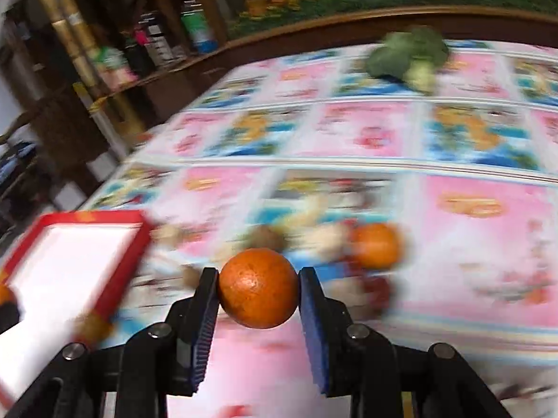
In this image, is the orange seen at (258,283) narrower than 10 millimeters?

No.

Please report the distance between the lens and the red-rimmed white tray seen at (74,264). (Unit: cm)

Around 30.6 centimeters.

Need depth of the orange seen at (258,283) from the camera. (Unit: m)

Around 0.104 meters.

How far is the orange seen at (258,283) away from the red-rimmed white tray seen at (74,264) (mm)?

Around 308 millimeters.

